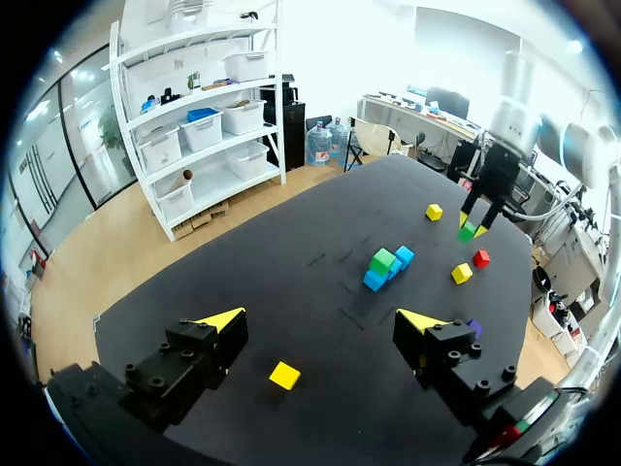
**From the viewpoint of this shot, is the spot at x=371, y=183 under 36 in away?
A. Yes
B. No**
A

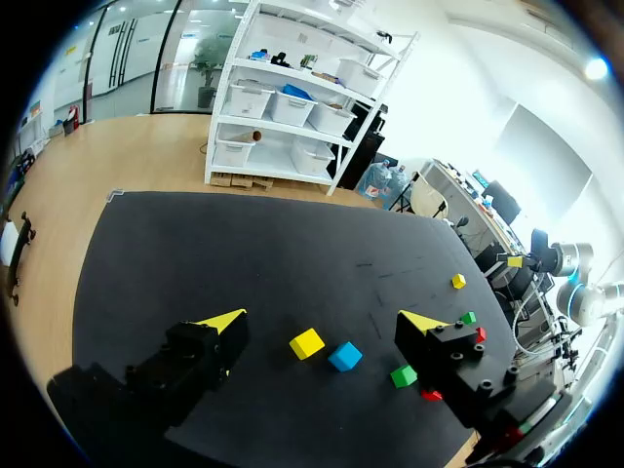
**From the viewpoint of this shot, is the spot at x=214, y=331 under 1.1 in away?
A. Yes
B. No**
B

